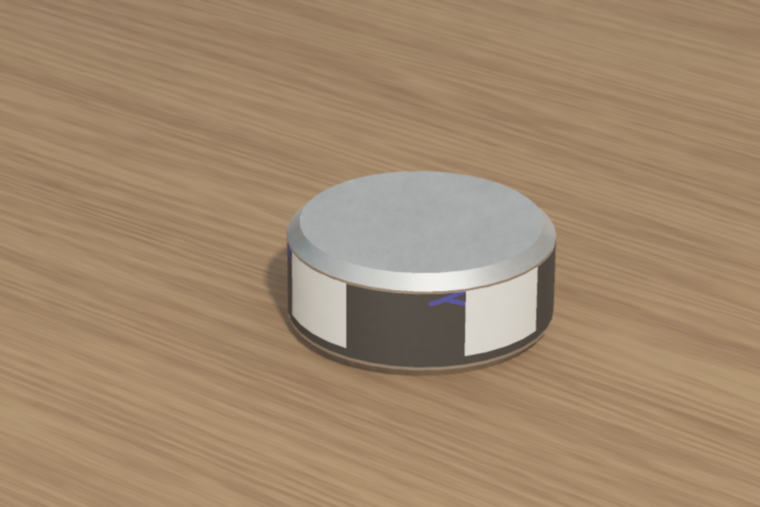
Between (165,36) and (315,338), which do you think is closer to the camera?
(315,338)

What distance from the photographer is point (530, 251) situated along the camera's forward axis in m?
0.875

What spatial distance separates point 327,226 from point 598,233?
0.396 ft

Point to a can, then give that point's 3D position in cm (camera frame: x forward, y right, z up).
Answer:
(420,272), at (85.9, 1.2, -0.6)

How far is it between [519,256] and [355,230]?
0.176ft

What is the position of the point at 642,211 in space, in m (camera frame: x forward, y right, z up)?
(0.985, 0.091, 0.015)

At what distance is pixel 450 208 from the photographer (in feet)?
2.957

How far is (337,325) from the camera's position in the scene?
87.2 cm

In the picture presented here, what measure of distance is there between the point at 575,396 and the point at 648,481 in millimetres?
54

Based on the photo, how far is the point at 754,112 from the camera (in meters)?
1.066

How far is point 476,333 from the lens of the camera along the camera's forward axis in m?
0.867

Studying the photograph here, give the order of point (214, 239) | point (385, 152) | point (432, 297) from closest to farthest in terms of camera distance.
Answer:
point (432, 297) < point (214, 239) < point (385, 152)

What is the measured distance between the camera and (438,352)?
0.866 meters

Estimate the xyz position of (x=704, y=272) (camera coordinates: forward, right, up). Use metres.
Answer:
(0.941, 0.108, -0.006)

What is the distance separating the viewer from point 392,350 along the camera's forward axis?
86.6 centimetres

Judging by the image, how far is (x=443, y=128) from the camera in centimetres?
105.0

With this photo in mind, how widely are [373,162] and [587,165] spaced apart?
7.7 centimetres
